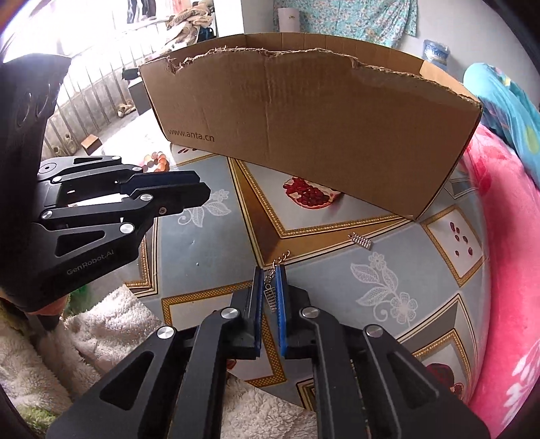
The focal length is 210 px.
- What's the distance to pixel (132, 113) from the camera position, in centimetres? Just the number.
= 165.0
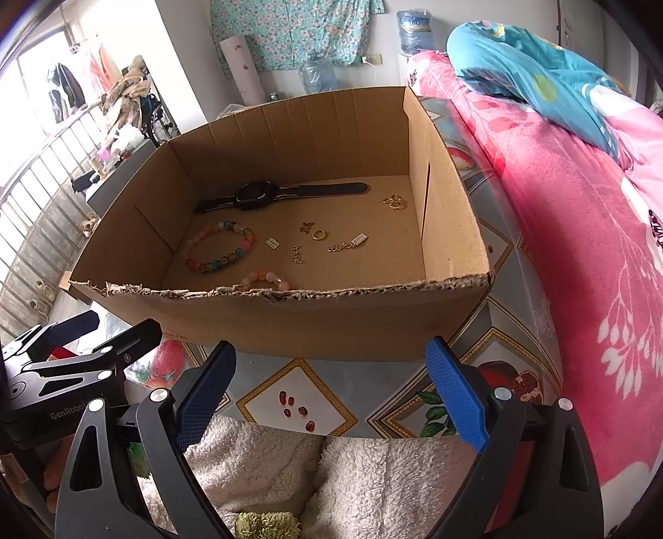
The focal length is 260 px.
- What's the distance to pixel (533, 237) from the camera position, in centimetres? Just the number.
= 21.2
